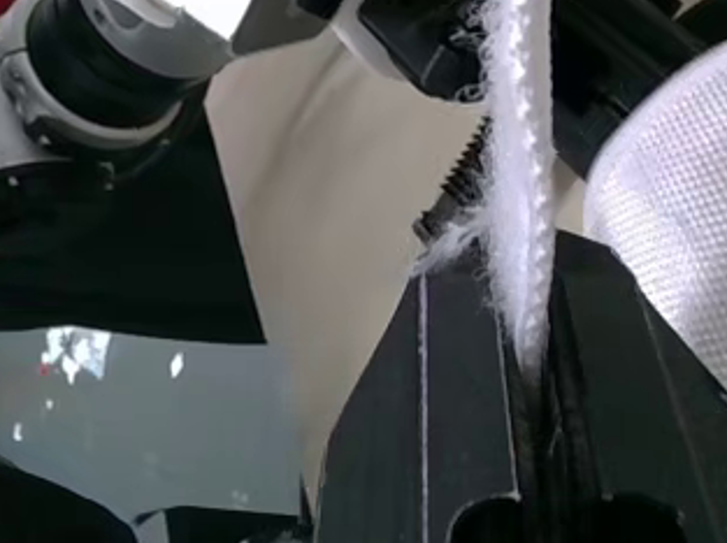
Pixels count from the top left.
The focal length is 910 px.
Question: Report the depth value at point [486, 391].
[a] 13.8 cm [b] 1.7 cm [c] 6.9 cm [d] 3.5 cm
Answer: [c]

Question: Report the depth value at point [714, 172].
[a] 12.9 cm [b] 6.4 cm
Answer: [a]

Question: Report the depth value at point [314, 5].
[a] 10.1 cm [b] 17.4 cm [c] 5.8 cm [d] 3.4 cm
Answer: [b]

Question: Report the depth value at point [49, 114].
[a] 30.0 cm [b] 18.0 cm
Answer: [a]

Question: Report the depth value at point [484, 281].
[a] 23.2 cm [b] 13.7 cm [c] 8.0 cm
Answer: [c]

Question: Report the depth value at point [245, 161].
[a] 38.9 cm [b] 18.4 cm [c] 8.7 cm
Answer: [a]

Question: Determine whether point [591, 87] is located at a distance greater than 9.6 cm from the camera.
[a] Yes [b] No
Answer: [a]

